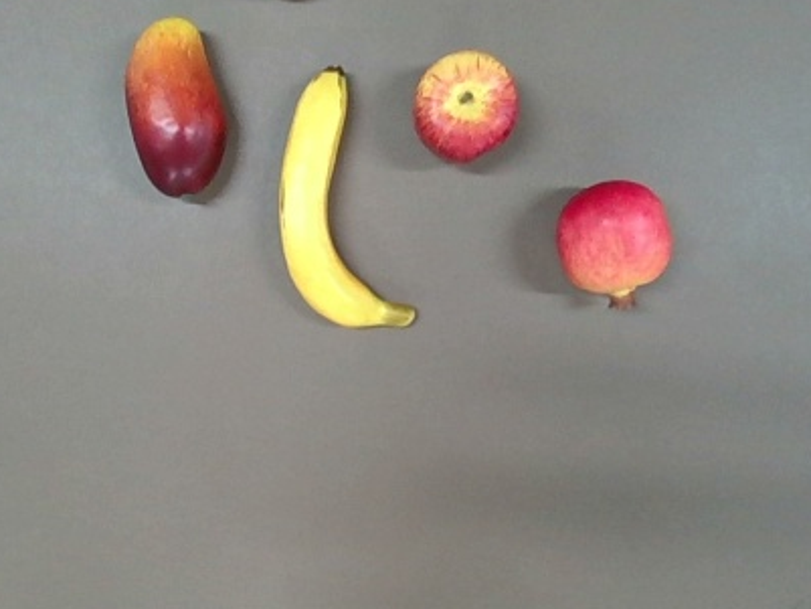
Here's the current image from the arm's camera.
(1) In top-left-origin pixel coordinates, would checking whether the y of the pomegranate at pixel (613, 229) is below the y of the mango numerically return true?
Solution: no
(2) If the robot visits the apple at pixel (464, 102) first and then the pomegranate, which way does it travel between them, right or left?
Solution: right
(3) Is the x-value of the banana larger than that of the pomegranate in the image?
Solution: no
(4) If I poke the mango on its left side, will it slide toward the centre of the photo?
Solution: yes
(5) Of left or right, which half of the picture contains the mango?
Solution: left
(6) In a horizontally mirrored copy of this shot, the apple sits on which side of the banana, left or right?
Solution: left
